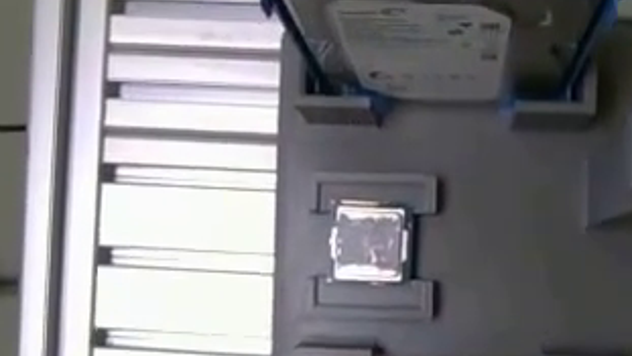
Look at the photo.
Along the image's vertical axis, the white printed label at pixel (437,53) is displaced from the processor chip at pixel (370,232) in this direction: up.
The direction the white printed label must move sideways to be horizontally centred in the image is left.
